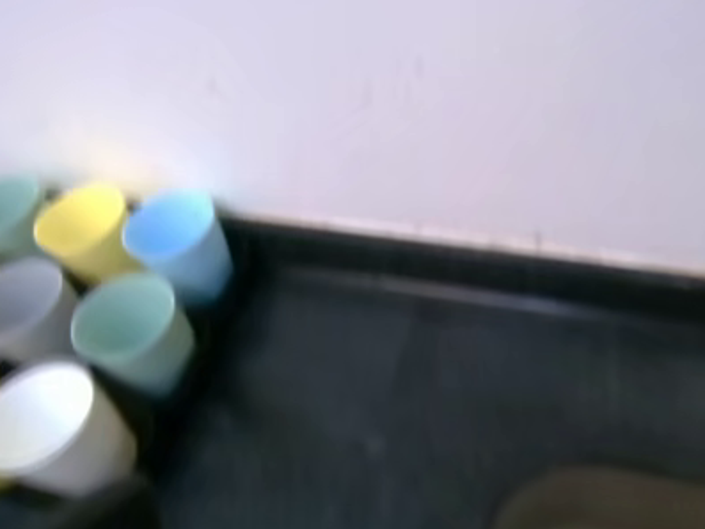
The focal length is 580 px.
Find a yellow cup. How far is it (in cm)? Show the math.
Pixel: (80, 221)
Endpoints: (43, 248), (123, 224)
Apparent size = √((123 − 43)² + (248 − 224)²) = 84 px
True size ≈ 6.8 cm
Distance from the camera = focal length × true size / apparent size = 580 × 6.8 / 84 = 47.0 cm
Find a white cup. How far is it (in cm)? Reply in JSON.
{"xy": [54, 439], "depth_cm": 38.6}
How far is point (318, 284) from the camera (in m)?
0.539
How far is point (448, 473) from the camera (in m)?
0.425
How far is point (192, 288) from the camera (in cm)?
48.0
